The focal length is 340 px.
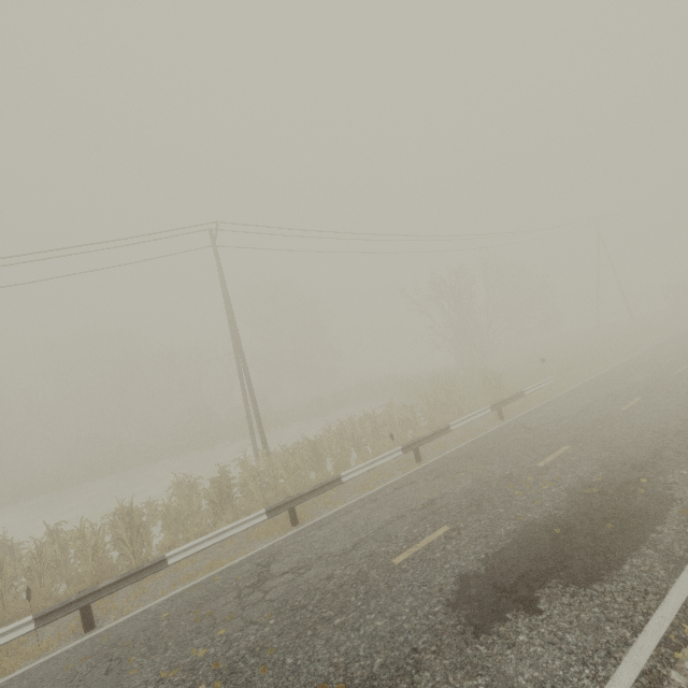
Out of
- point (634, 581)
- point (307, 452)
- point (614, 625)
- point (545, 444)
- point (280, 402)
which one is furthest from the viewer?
point (280, 402)

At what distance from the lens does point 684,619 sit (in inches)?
173

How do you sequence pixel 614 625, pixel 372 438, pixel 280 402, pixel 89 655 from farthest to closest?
pixel 280 402
pixel 372 438
pixel 89 655
pixel 614 625

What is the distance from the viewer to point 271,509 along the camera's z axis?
9625 mm

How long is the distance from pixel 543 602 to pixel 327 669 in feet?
10.7

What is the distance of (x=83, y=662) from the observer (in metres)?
6.36

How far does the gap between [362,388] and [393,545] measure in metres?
25.2

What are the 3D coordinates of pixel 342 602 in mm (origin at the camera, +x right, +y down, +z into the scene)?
(-28, 4550, 6055)

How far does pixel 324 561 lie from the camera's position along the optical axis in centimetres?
748

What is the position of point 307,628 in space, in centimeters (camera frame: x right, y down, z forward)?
(-59, 468, 566)

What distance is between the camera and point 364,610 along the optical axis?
5746 mm

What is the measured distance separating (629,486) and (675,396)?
23.2ft

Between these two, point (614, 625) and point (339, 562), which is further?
point (339, 562)

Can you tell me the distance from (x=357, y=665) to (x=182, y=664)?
3040mm

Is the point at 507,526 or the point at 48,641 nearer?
the point at 507,526

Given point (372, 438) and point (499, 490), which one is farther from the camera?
point (372, 438)

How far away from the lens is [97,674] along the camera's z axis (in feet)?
19.4

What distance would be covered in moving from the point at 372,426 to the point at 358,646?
1125 cm

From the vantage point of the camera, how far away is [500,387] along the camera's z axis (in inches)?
727
